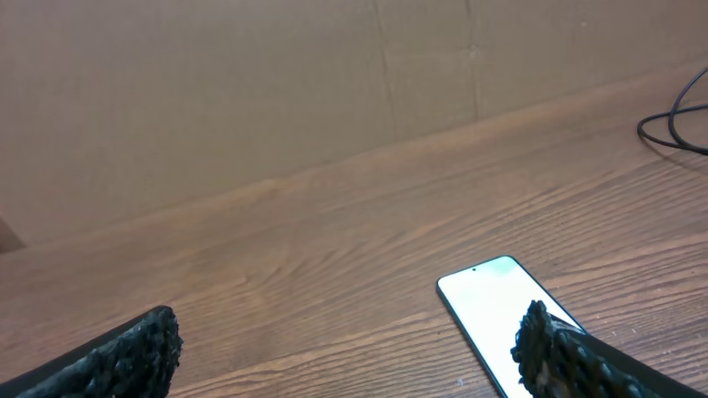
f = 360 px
The phone at (488, 292), left or right of the fingertips, and how much?
Answer: 11.1 cm right
Robot self-check: advance 7.2 cm in gripper direction; still short of the phone at (488, 292)? Yes or no?
Answer: yes
